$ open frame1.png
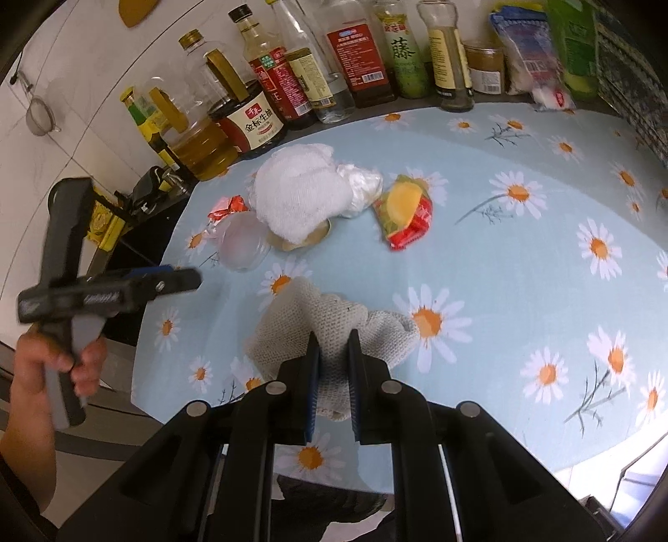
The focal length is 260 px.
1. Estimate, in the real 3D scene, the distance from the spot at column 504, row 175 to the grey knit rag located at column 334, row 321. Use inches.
9.1 inches
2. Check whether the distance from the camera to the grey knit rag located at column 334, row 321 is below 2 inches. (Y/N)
N
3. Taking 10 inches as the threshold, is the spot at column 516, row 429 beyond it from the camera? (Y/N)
N
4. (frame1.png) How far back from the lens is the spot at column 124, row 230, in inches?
22.8 inches
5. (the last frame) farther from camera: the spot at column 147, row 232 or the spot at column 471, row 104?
The spot at column 147, row 232
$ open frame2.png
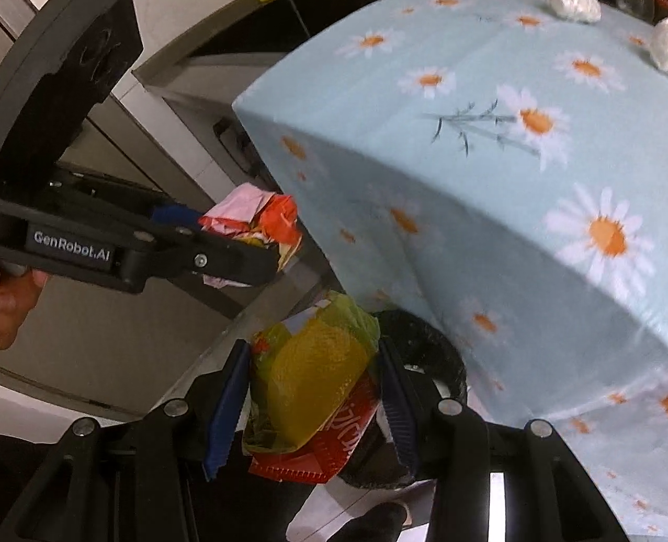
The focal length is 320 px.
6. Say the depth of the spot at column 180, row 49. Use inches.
20.3 inches
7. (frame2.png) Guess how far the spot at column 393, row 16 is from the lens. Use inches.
10.0 inches
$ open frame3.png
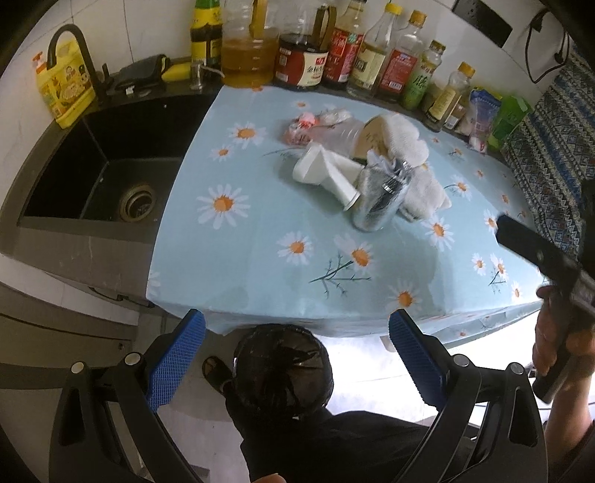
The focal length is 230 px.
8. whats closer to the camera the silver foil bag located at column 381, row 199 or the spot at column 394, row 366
The silver foil bag located at column 381, row 199
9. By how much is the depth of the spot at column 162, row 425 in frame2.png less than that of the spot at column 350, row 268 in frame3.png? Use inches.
7.6 inches
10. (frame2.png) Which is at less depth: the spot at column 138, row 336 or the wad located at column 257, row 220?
The wad located at column 257, row 220
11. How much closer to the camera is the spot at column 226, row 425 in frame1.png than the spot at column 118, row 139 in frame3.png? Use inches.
13.8 inches
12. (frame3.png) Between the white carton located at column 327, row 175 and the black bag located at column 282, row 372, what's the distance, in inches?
23.0 inches
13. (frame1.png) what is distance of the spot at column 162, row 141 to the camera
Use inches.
15.0 inches
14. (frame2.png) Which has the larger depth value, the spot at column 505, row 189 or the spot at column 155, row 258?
The spot at column 505, row 189
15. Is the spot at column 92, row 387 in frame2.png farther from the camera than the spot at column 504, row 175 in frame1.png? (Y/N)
Y
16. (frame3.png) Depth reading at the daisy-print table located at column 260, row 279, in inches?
9.3 inches
